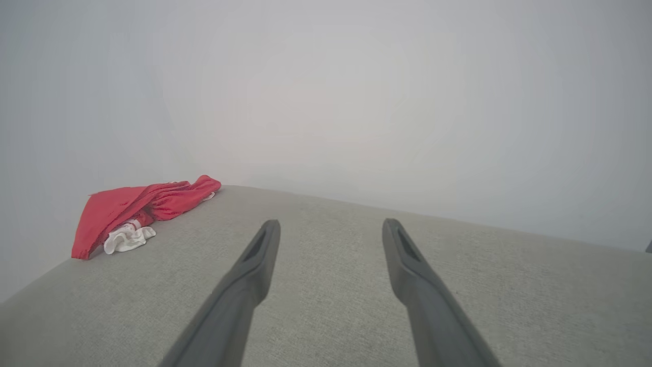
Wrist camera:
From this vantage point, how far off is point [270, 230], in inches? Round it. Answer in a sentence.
Point [270, 230] has a depth from the camera of 4 inches.

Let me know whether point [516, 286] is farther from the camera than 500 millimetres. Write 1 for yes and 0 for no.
0

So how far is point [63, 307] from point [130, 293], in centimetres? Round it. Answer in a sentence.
The estimated distance from point [130, 293] to point [63, 307] is 10 centimetres.

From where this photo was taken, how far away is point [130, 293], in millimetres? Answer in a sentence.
Point [130, 293] appears at a camera distance of 338 millimetres.

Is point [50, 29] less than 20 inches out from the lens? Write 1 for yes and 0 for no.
0

